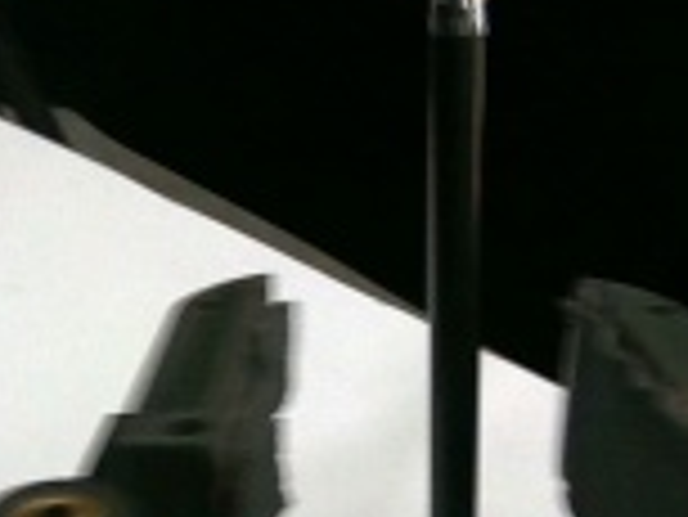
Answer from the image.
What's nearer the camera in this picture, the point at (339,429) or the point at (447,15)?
The point at (447,15).

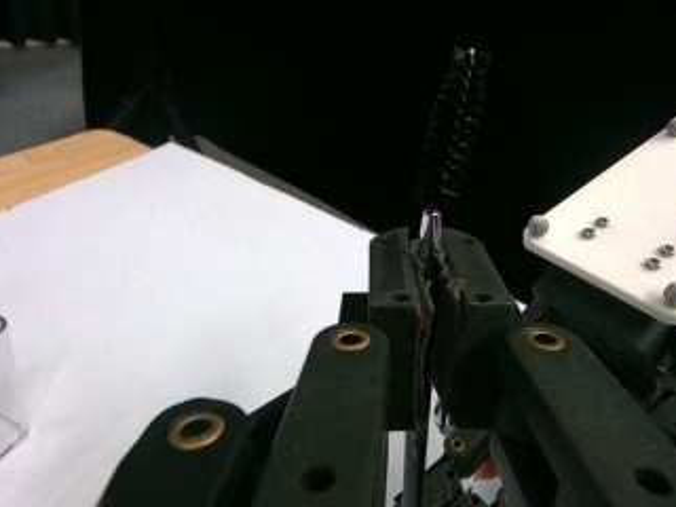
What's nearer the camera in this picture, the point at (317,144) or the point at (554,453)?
The point at (554,453).

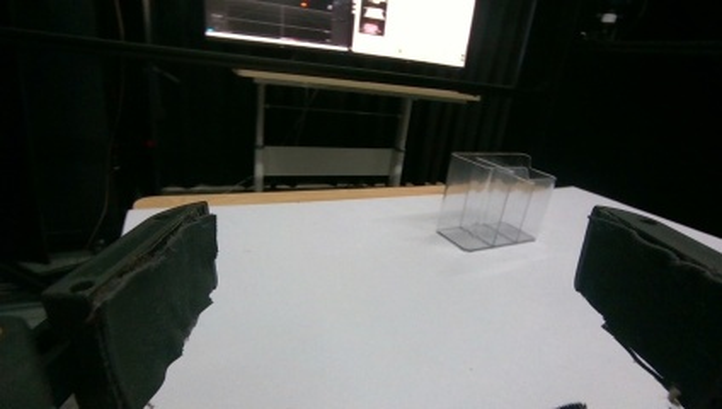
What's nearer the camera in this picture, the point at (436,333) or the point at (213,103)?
The point at (436,333).

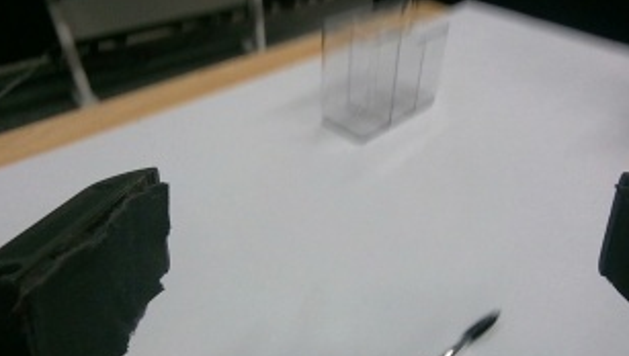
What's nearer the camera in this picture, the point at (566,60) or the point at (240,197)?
The point at (240,197).

